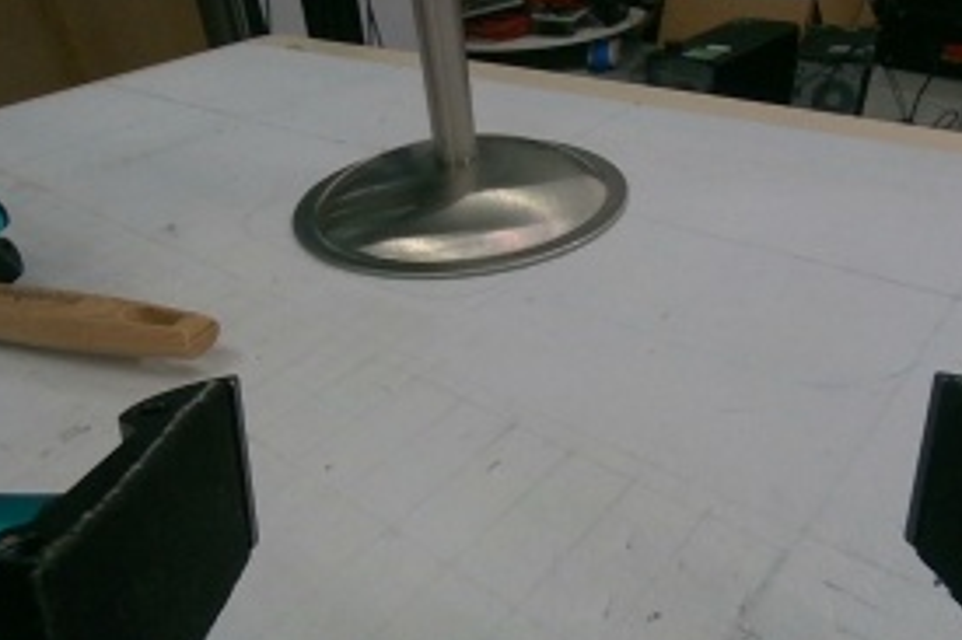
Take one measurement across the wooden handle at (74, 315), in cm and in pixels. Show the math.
Physical size ≈ 1.9 cm
Edges: (70, 351), (77, 295)
Size in the image = √((77 − 70)² + (351 − 295)²) = 56 px
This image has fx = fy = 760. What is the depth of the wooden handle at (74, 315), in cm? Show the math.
Depth = focal length × physical size ÷ size in the image = 760 × 1.9 ÷ 56 = 25.8 cm
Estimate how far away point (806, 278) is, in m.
0.267
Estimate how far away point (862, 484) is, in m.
0.187
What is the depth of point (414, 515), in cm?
18.9
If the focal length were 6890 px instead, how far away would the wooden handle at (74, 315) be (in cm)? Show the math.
Depth = focal length × physical size ÷ size in the image = 6890 × 1.9 ÷ 56 = 233.8 cm
